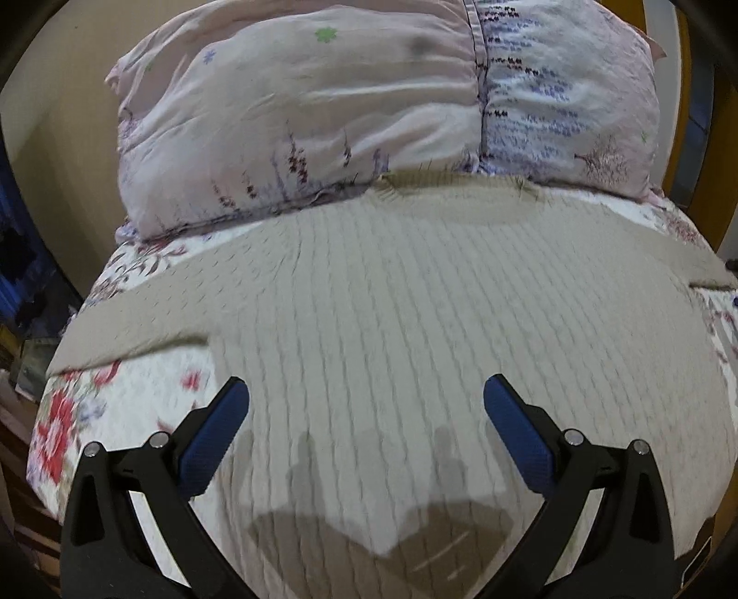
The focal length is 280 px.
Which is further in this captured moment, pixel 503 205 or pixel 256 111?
pixel 503 205

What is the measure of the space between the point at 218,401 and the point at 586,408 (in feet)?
0.642

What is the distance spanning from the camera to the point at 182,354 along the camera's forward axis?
194 mm

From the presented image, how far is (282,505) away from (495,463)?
0.113m

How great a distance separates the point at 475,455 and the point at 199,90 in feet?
1.315

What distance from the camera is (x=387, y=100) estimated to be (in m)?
0.247

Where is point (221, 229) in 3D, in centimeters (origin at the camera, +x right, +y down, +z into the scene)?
(-18.9, -9.4, 32.4)

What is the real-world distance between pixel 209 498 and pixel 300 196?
313mm

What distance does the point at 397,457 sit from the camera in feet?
0.427

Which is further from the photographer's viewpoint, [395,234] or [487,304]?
[395,234]

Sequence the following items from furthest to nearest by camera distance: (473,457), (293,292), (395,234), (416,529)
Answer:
1. (395,234)
2. (293,292)
3. (473,457)
4. (416,529)

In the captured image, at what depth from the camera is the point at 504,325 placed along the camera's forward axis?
18.1 cm

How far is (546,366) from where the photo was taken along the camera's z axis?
6.07 inches

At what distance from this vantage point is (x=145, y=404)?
0.531 feet

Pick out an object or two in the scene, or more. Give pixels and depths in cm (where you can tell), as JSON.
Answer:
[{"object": "floral bedspread", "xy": [69, 415]}, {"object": "beige ribbed sweater", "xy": [392, 295], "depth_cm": 21.0}, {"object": "pale floral pillow", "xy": [295, 120], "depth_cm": 24.1}]

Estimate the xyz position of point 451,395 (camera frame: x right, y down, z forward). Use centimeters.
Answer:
(4.8, 5.3, 15.1)

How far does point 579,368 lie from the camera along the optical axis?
14.8 cm

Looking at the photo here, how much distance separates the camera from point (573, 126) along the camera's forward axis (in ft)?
0.851
